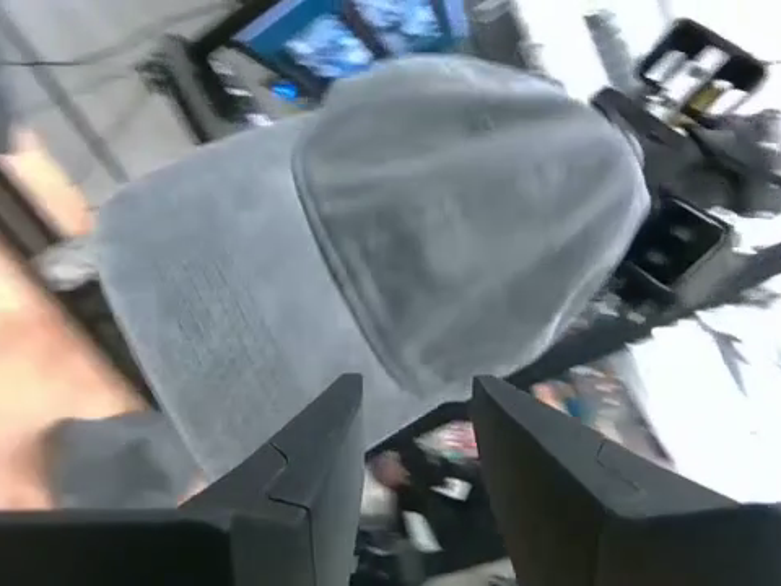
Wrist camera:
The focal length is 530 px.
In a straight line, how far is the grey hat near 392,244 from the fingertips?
~3.1 inches
